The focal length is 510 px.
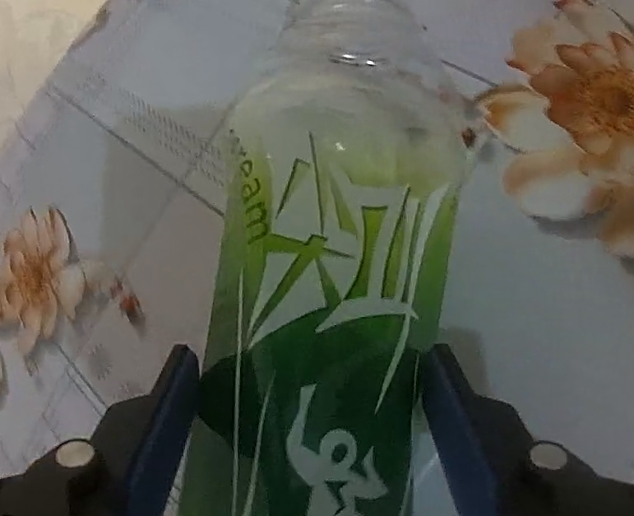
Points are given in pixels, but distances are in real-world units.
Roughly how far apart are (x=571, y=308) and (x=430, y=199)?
0.212 ft

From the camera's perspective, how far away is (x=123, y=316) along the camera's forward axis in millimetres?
195

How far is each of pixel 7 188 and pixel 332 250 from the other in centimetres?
22.5

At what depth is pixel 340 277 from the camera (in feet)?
0.342

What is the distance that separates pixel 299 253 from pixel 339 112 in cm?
3.3

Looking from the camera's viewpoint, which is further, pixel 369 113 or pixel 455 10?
pixel 455 10

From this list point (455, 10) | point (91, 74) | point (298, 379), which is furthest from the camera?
point (91, 74)

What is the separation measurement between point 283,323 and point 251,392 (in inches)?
0.61

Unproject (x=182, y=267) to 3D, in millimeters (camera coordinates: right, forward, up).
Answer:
(-52, 189, -4)

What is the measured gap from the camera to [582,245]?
0.142 m

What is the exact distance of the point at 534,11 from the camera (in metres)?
0.163

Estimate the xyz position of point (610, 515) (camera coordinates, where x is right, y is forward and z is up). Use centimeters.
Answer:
(4.7, 6.4, -4.2)

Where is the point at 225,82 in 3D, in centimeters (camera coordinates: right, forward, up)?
(-3.9, 20.2, 7.4)

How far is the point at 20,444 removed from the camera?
0.201m

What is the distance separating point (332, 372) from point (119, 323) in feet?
0.416

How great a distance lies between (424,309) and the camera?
0.112m

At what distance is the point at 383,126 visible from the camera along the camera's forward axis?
11.0 centimetres

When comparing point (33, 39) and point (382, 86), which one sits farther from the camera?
point (33, 39)

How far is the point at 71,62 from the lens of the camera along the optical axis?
24.8 centimetres

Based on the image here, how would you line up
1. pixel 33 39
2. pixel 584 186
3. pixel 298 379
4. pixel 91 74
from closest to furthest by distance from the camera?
pixel 298 379 < pixel 584 186 < pixel 91 74 < pixel 33 39

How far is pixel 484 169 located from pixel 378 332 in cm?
8.2

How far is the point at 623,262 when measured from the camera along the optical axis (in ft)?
0.445
